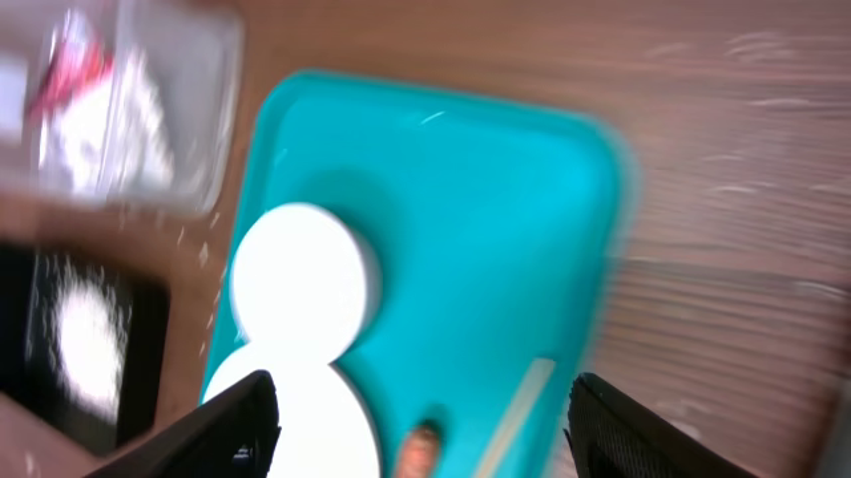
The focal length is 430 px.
Teleop check — nudging the hand 4 inches forward, would it still be short of the teal tray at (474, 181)? (yes/no)
Yes
In this wrist-cam shot, is the teal tray on the left or the right side of the fingers? Reply in plain English.
Right, as far as I can tell.
